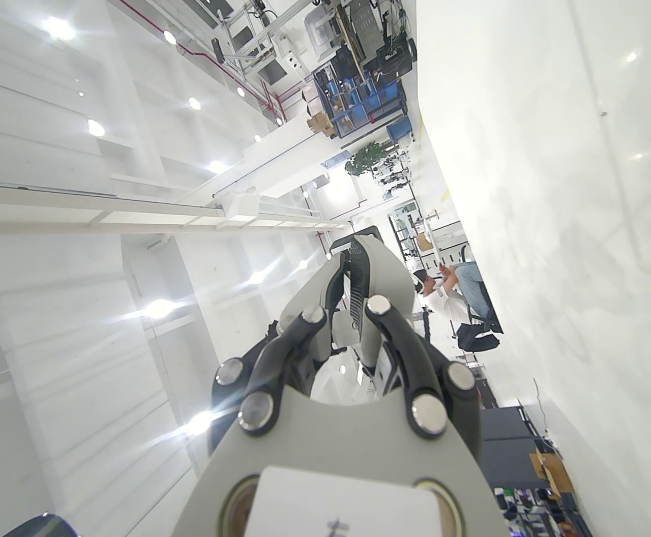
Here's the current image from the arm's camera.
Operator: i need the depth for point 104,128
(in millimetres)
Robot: 3434
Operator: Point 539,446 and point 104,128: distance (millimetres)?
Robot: 8208
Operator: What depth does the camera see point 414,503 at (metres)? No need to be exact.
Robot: 0.04
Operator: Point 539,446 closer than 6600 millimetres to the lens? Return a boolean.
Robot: True
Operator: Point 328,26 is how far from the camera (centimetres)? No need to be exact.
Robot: 332
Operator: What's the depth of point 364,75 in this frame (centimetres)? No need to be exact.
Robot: 363
